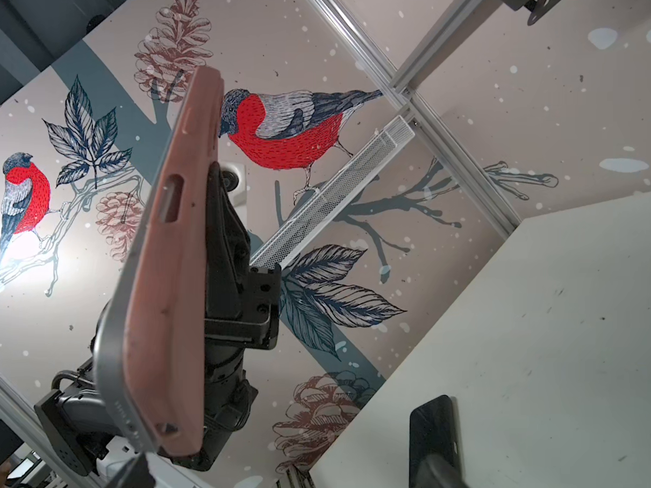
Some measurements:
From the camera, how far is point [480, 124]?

approximately 82.6 centimeters

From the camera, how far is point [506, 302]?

approximately 68.5 centimeters

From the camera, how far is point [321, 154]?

approximately 85.1 centimeters

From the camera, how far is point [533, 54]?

approximately 66.1 centimeters

